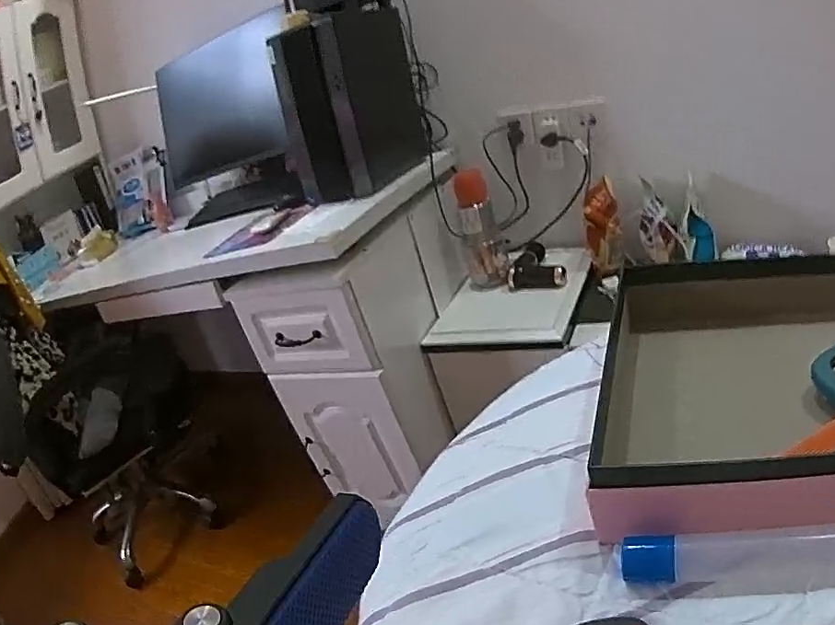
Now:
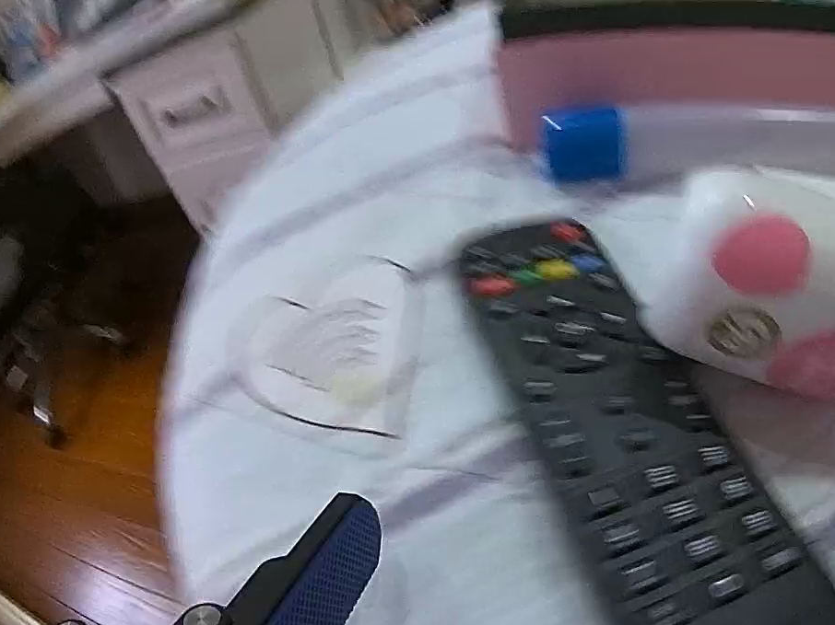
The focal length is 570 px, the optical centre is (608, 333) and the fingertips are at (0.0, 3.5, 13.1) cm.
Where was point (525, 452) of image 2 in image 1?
out of view
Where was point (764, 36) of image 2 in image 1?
[782, 483]
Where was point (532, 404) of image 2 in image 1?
out of view
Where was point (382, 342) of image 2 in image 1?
out of view
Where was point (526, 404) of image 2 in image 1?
out of view
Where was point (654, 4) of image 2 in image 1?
[700, 468]
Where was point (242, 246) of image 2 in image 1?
[405, 591]
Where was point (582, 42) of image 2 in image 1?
[647, 490]
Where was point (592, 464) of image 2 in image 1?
out of view
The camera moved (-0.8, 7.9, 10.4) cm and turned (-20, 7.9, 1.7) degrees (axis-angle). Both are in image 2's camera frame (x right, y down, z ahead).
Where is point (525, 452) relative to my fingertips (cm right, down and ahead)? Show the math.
Same point in image 1: out of view, so can't triangulate
Depth by eye ≈ 13.0 cm
Right of the camera = (x − centre x) × depth / focal length = (525 − 608) × 13.0 / 570 = -1.9 cm
Down from the camera = (y − centre y) × depth / focal length = (452 − 333) × 13.0 / 570 = 2.7 cm
From the fingertips = (right, down, depth) − fingertips = (-1.9, 2.7, 13.0) − (0.0, 3.5, 13.1) = (-1.9, -0.8, -0.1) cm
Between the fingers? yes
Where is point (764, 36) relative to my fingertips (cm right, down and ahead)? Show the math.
Same point in image 1: (782, 483)
Lens distortion: too large to triangulate
Depth by eye ≈ 17.3 cm
Right of the camera ≈ 5.4 cm
Down from the camera ≈ -10.3 cm
From the fingertips = (right, down, depth) − fingertips = (5.4, -10.3, 17.3) − (0.0, 3.5, 13.1) = (5.4, -13.8, 4.2) cm
Between the fingers? no
